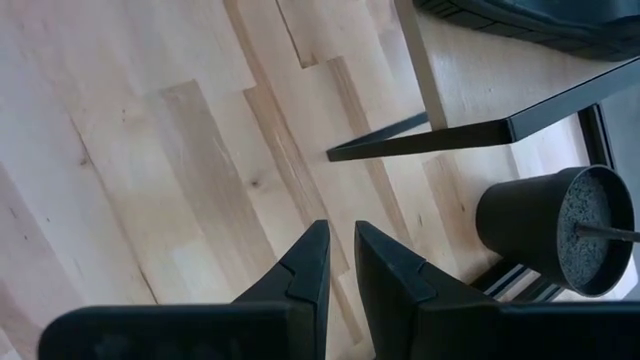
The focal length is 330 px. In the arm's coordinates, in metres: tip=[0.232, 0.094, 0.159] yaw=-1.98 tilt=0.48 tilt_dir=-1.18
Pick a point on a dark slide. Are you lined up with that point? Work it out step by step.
Dark slide: pixel (587, 28)
Where the gripper would land: (260, 194)
Offset right in the image ≈ 0.132 m
Offset up in the image ≈ 0.091 m
Image right, in the arm's axes = (cos(yaw), sin(yaw)) = (cos(-1.98), sin(-1.98)) = (-0.398, -0.917)
Image up, in the arm's axes = (-sin(yaw), cos(yaw)) = (0.917, -0.398)
Move = offset right × image right + offset up × image up = 0.132 × (-0.398, -0.917) + 0.091 × (0.917, -0.398) = (0.031, -0.157) m
Target = tip + move = (0.232, 0.094) + (0.031, -0.157) = (0.263, -0.063) m
Length of the move = √(0.031² + (-0.157)²) = 0.160 m
Lined up (within 0.02 m)? 0.160 ≥ 0.02, so no
